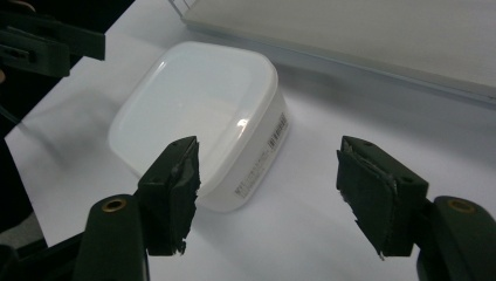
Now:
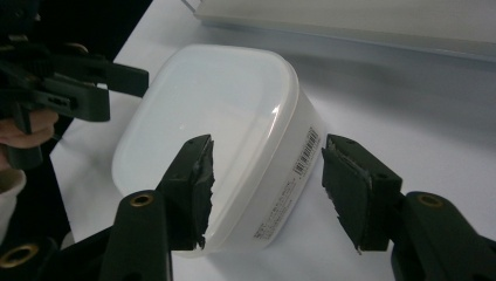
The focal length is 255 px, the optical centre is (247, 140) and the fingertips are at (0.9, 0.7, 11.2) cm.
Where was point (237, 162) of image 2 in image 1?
[222, 141]
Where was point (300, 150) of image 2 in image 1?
[273, 129]
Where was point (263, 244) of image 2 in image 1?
[241, 201]
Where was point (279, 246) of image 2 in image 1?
[256, 204]
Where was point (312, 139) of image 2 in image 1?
[282, 123]
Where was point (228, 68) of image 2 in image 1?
[222, 63]
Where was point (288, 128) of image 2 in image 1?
[265, 114]
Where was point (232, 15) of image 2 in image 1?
[217, 24]
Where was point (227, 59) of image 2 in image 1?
[221, 55]
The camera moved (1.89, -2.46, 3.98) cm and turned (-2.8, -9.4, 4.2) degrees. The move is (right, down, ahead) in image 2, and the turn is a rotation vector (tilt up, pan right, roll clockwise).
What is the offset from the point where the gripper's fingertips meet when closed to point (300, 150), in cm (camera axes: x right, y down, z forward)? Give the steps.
Same point in image 1: (273, 129)
Lens distortion: small
Corrected for the turn = (273, 129) rotated by (2.8, 9.4, -4.2) degrees = (315, 112)
Shift in y = 112 - 150 = -38 px
Pixels from centre = 112 - 140 = -28 px
Depth = (focal length * move down - pixels from centre * move ahead) / shift = (255 * (-2.46) - (-28) * 3.98) / (-38) = (-627.3 - (-111.44)) / (-38) = -515.86 / (-38) = 13.6 cm
Right of the camera = (x - centre x) * depth / focal length = (300 - 247) * 13.6 / 255 = 2.8 cm
Down from the camera = (y - centre y) * depth / focal length = (150 - 140) * 13.6 / 255 = 0.5 cm
From the fingertips = (right, down, depth) - fingertips = (2.8, 0.5, 13.6) - (0.9, 0.7, 11.2) = (1.9, -0.2, 2.4) cm
If I closed now, would that point be between the fingertips? no
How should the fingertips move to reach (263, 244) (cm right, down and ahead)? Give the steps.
Same point in image 1: (241, 201)
Lens distortion: small
Corrected for the turn = (241, 201) rotated by (2.8, 9.4, -4.2) degrees = (287, 187)
Shift in y = 187 - 244 = -57 px
Pixels from centre = 187 - 140 = 47 px
Depth = (focal length * move down - pixels from centre * move ahead) / shift = (255 * (-2.46) - 47 * 3.98) / (-57) = (-627.3 - 187.06) / (-57) = -814.36 / (-57) = 14.3 cm
Right of the camera = (x - centre x) * depth / focal length = (263 - 247) * 14.3 / 255 = 0.9 cm
Down from the camera = (y - centre y) * depth / focal length = (244 - 140) * 14.3 / 255 = 5.8 cm
From the fingertips = (right, down, depth) - fingertips = (0.9, 5.8, 14.3) - (0.9, 0.7, 11.2) = (0.0, 5.1, 3.1) cm
If I closed now, would that point be between the fingertips? no
